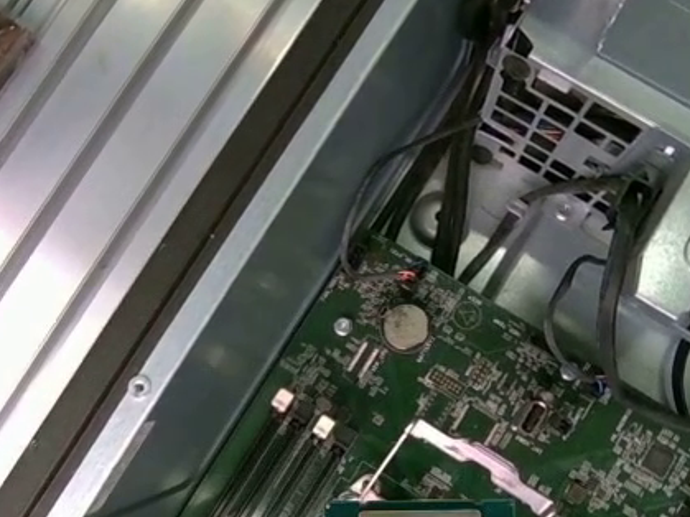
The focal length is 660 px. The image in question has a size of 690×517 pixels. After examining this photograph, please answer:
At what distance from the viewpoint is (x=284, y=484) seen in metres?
0.278

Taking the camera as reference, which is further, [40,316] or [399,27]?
[40,316]

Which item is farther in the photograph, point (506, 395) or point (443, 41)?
point (506, 395)

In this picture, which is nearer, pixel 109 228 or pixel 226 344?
pixel 226 344

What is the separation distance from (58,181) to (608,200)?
0.259 m

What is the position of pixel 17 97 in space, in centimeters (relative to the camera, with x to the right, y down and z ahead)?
(-16.4, -8.0, 33.9)

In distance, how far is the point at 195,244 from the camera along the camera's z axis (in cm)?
14.7

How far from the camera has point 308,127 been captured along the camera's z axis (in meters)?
0.152

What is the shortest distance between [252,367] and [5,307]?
5.45 inches

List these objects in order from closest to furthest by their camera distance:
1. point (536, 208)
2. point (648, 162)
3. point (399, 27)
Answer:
point (399, 27) < point (648, 162) < point (536, 208)

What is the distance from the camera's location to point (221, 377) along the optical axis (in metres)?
0.223

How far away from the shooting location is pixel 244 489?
279 mm

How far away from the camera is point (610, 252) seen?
21.8 cm

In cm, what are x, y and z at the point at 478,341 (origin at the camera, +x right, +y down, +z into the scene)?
(5.9, 3.7, 28.6)

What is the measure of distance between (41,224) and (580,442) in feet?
0.893

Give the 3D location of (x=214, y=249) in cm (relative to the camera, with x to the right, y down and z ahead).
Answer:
(-2.9, -0.2, 14.7)

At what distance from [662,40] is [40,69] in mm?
286

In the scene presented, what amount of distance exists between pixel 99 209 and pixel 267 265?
0.168m

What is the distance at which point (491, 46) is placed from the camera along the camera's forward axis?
0.822 ft

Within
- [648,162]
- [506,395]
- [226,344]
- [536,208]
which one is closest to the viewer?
[226,344]

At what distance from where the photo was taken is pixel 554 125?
0.847 ft

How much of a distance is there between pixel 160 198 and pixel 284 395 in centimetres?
11.8

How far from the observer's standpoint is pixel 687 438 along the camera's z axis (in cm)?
27.2
